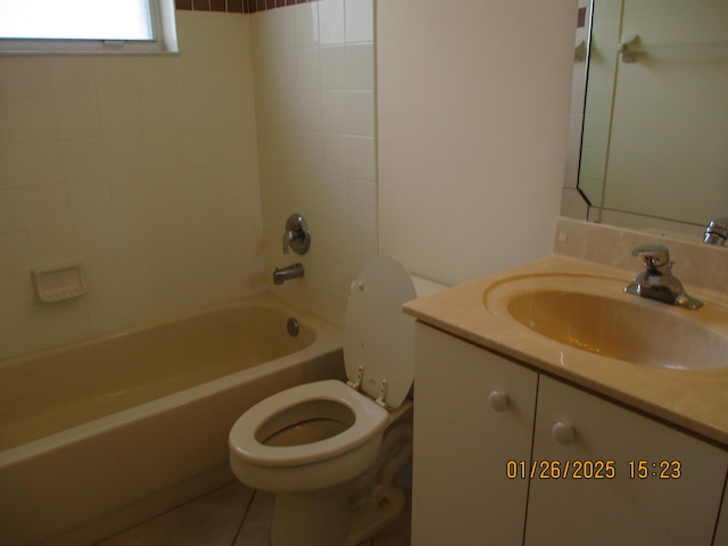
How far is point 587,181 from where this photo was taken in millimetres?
1420

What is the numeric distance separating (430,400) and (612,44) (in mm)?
909

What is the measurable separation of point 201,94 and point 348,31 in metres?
0.76

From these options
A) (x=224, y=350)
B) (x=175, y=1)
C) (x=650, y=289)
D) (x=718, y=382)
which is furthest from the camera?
(x=224, y=350)

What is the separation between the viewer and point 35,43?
209cm

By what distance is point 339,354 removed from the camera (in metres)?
2.20

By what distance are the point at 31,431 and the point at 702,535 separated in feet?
7.23

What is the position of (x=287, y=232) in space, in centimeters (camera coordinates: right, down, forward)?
(-32, -17, 242)

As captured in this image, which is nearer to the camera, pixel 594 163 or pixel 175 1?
pixel 594 163

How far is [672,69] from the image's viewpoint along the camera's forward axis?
1.25 meters

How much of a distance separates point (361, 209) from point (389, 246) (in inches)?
7.4

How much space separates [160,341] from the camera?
97.2 inches

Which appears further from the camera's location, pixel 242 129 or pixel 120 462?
pixel 242 129

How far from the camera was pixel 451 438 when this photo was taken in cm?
121

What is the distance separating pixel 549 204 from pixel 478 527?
2.66 ft

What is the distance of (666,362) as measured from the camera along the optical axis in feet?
3.81

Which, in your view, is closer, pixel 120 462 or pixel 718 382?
pixel 718 382

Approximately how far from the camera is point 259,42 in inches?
95.3

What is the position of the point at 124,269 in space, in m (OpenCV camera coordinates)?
(-0.98, -0.02, 2.35)

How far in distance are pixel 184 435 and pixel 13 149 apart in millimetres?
1166

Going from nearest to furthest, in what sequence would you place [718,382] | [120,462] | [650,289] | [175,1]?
1. [718,382]
2. [650,289]
3. [120,462]
4. [175,1]

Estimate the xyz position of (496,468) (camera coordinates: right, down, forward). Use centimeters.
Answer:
(26, 38, 112)

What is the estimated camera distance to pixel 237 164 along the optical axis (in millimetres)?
2559
